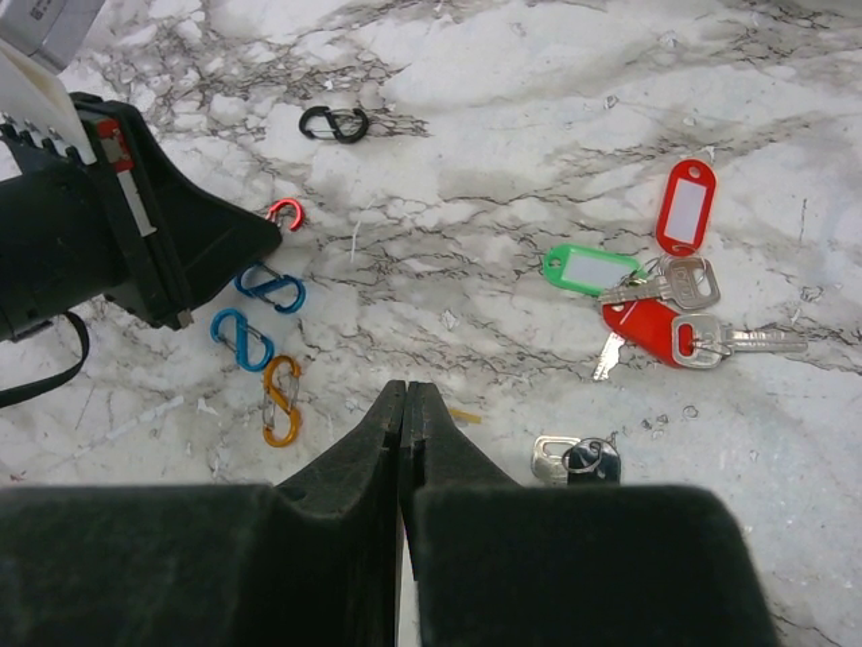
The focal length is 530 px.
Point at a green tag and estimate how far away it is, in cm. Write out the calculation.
Location: (590, 267)
Opposite edges: (543, 263), (623, 278)
Apparent size = √((623 − 543)² + (278 − 263)²) = 81 px
True size ≈ 3.9 cm
Depth = focal length × true size ÷ apparent size = 530 × 3.9 ÷ 81 = 25.5 cm
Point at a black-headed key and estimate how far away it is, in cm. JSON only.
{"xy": [579, 458], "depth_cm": 23.5}
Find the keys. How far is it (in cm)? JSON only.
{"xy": [674, 286], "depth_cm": 24.0}
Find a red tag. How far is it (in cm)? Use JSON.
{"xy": [687, 206], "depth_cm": 24.8}
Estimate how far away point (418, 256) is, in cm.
29.4
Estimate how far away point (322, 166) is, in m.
0.335
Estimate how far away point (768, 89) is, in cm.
25.4
